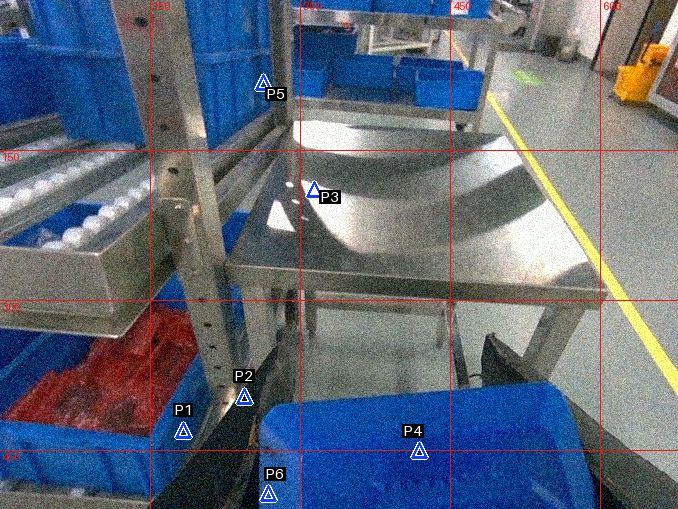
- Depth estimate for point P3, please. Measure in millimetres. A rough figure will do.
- 811 millimetres
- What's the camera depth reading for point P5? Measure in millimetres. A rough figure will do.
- 1062 millimetres
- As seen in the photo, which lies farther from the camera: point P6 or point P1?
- point P1
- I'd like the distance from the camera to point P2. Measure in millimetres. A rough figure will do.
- 75 millimetres
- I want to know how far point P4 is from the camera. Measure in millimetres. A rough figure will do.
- 58 millimetres
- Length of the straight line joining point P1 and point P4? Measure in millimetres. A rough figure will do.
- 835 millimetres
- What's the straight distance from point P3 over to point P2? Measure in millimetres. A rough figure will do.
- 756 millimetres
